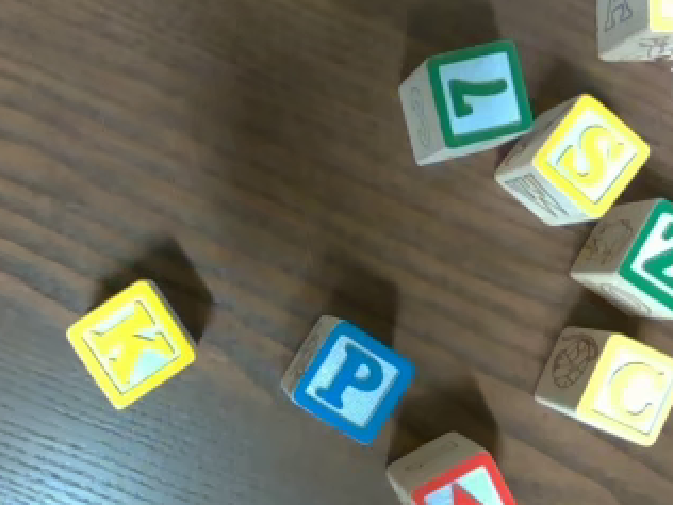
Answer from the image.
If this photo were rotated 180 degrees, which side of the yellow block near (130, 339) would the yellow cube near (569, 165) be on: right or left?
left
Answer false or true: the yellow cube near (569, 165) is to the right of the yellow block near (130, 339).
true
